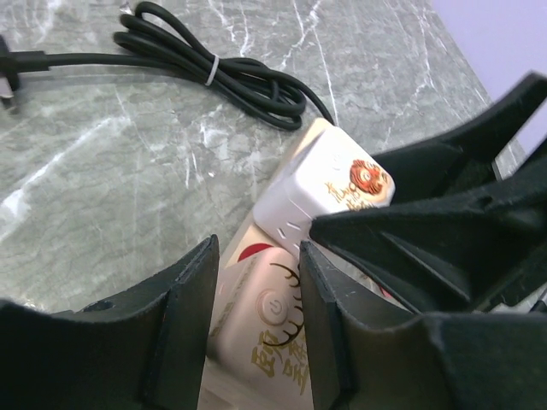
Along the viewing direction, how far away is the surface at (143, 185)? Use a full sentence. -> The camera sees the surface at (143, 185) at a depth of 224 millimetres.
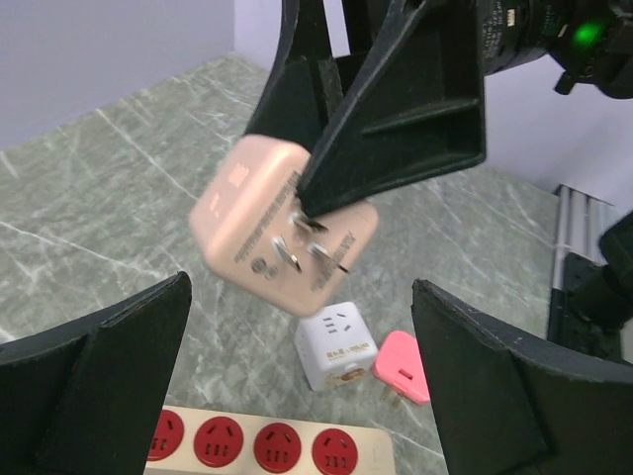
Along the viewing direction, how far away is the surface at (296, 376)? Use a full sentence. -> The camera sees the surface at (296, 376) at a depth of 367 millimetres.
